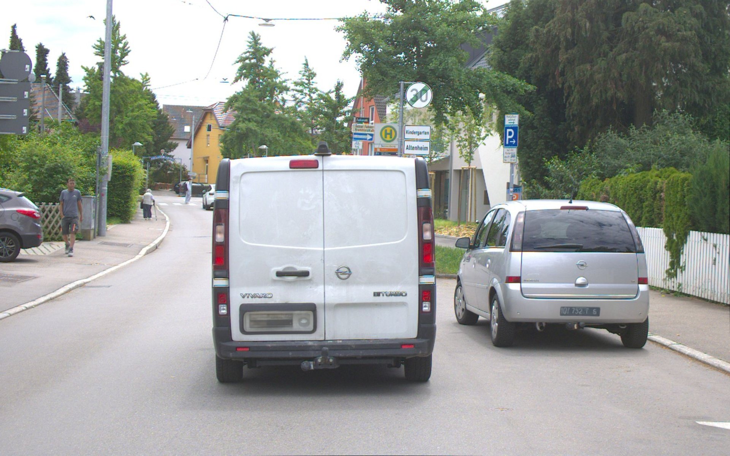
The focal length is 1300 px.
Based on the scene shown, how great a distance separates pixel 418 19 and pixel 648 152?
19.2 feet

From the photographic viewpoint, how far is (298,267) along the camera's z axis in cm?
1011

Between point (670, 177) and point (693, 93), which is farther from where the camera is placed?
point (693, 93)

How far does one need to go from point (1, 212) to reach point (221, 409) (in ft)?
67.8

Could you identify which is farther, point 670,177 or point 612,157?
point 612,157

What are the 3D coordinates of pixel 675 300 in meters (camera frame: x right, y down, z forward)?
(4.91, 1.20, 20.45)

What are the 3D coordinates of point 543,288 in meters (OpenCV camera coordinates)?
(1.90, 0.68, 13.65)

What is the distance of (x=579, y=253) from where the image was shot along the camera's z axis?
44.9ft

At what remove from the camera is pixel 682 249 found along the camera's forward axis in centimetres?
2153

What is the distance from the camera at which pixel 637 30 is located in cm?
3201

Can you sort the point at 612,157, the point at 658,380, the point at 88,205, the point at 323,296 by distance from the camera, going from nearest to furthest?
the point at 323,296, the point at 658,380, the point at 612,157, the point at 88,205

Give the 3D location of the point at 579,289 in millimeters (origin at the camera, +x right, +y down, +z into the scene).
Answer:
(2275, 686, 13647)

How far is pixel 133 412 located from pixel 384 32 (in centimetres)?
1975

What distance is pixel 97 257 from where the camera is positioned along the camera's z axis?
107 feet

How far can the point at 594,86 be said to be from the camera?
32.0m

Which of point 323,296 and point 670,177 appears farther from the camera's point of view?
point 670,177

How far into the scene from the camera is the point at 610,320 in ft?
44.9

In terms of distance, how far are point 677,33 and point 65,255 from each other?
51.7 ft

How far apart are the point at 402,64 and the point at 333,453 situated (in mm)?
21540

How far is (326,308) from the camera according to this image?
33.1 feet

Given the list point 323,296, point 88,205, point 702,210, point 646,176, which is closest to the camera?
point 323,296

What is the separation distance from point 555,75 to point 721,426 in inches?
1005

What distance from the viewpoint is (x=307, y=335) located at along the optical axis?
10.1 m
